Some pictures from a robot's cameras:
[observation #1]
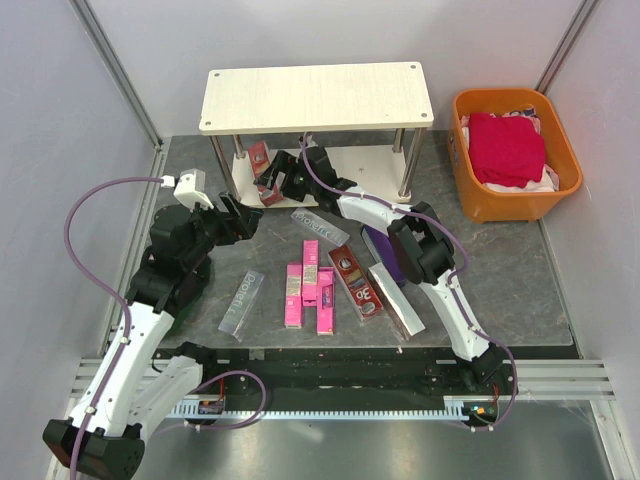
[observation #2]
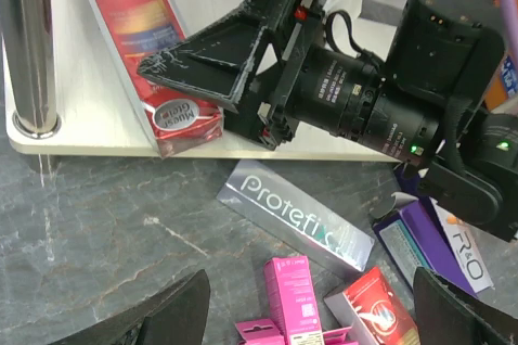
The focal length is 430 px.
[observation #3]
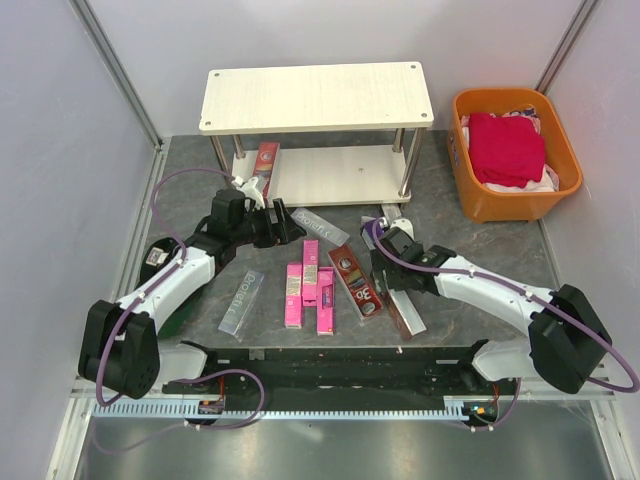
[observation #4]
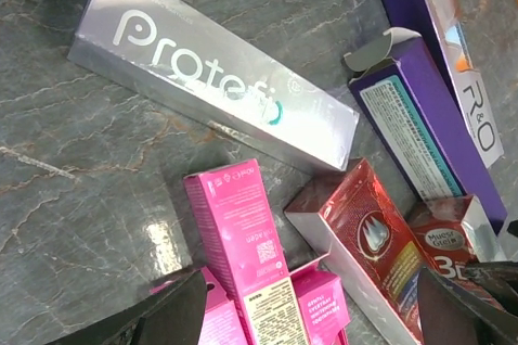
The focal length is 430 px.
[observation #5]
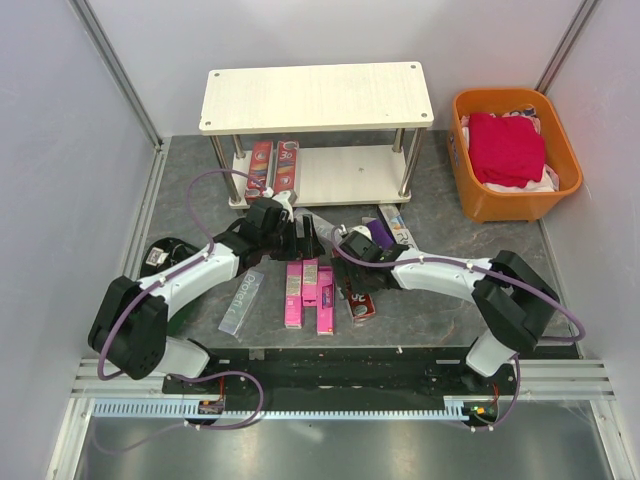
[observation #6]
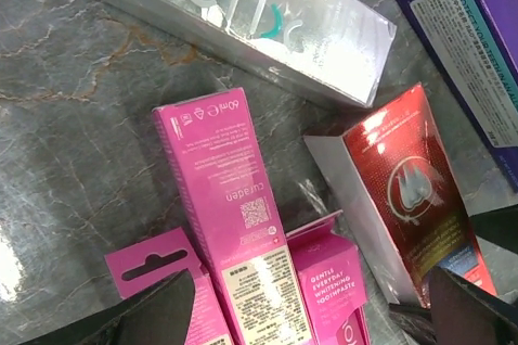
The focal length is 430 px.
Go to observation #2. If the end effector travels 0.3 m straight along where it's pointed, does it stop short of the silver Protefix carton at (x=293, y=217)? No.
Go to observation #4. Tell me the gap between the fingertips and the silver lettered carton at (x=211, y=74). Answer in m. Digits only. 0.138
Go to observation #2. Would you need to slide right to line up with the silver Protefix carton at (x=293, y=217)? No.
